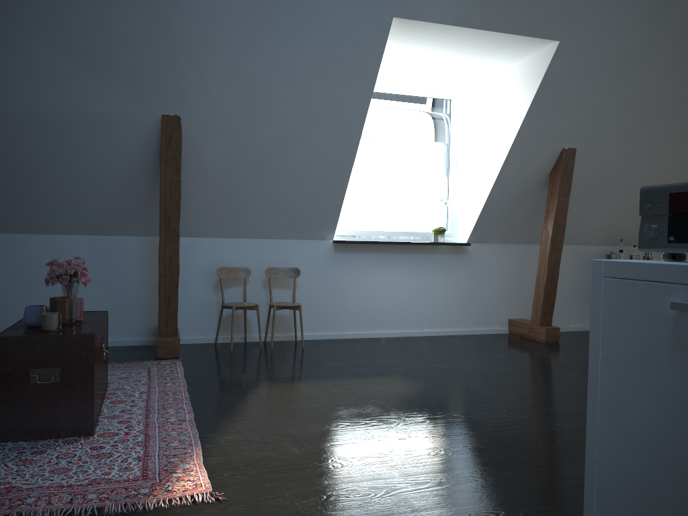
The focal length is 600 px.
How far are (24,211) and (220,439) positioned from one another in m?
3.02

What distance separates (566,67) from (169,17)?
3.17 metres

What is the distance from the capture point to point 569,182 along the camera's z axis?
18.5ft

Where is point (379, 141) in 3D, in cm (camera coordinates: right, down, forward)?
(132, -437, 2234)

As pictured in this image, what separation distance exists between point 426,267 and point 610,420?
4418mm

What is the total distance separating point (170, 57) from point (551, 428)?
135 inches

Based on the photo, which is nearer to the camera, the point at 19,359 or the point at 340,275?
the point at 19,359

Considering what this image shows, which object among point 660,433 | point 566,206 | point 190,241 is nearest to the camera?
point 660,433

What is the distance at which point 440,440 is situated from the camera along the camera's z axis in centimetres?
288

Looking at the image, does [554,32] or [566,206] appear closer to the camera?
[554,32]

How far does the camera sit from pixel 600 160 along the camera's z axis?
577 cm

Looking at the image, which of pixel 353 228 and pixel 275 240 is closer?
pixel 275 240

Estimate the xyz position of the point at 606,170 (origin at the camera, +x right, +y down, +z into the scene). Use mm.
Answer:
(2595, -861, 5893)

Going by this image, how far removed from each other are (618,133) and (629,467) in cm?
474

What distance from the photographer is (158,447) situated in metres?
2.69

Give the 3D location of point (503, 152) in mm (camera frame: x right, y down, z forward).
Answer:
(1479, -981, 5523)

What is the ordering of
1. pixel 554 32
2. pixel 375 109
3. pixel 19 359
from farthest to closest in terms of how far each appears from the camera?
1. pixel 375 109
2. pixel 554 32
3. pixel 19 359

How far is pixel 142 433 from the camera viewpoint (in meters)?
2.90

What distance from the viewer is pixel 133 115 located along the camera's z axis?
14.5 ft

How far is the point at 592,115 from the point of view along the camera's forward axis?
537 cm

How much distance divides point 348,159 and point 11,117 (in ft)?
8.38

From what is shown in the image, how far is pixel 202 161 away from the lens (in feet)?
15.8

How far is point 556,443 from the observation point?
287cm
